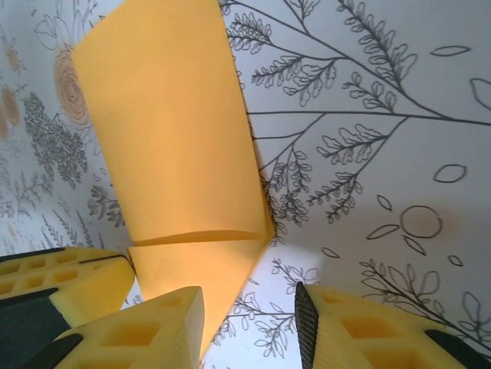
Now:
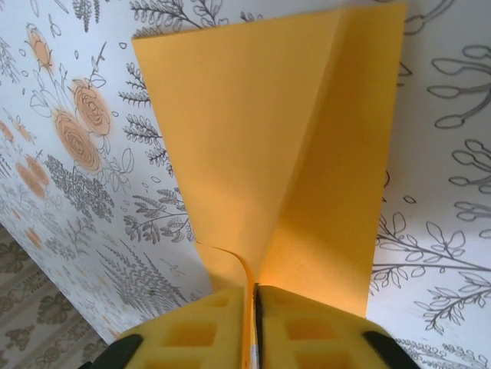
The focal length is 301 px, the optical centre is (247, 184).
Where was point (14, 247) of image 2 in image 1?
out of view
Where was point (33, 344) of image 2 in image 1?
out of view
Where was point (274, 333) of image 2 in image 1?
on the gripper
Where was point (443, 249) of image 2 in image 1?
[472, 329]
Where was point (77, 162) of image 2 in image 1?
[64, 110]
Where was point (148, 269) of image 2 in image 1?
hidden
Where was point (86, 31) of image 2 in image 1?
out of view
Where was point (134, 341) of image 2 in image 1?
on the gripper
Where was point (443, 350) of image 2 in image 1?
out of view
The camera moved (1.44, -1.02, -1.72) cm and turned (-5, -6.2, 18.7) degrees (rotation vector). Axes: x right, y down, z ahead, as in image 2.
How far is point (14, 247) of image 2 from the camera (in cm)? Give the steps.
Match in image 1: out of view, so can't triangulate
Depth by eye ≈ 60.7 cm
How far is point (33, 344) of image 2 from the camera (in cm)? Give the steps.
Match in image 1: out of view, so can't triangulate
Depth by eye ≈ 59.1 cm
